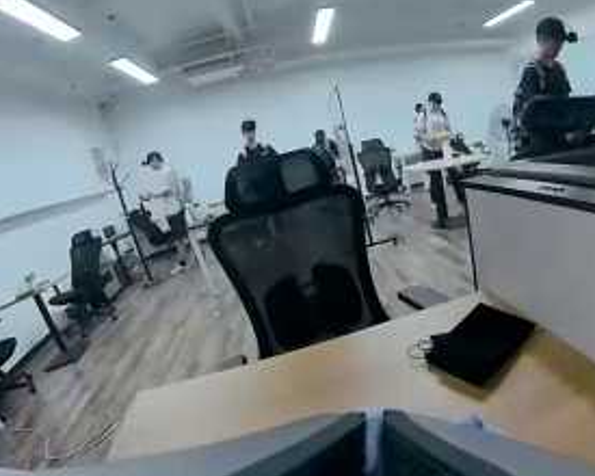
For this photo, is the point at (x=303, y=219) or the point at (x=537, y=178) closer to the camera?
That would be the point at (x=537, y=178).
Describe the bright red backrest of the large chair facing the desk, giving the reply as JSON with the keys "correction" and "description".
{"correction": "The backrest is black, not red.", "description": "a black mesh backrest with a headrest"}
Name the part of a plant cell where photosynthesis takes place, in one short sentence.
Photosynthesis takes place in the chloroplasts.
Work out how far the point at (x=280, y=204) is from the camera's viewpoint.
The camera is 109.9 cm from the point at (x=280, y=204).
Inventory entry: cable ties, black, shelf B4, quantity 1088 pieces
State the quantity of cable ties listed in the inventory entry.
1088 pieces
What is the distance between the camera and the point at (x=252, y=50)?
Roughly 518.1 cm.
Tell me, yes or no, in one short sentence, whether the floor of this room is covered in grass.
No, the floor has a wood-plank look.
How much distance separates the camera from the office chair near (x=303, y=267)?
Its depth is about 109.5 cm.
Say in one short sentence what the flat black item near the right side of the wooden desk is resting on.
The flat black item is on top of the light wooden desk.
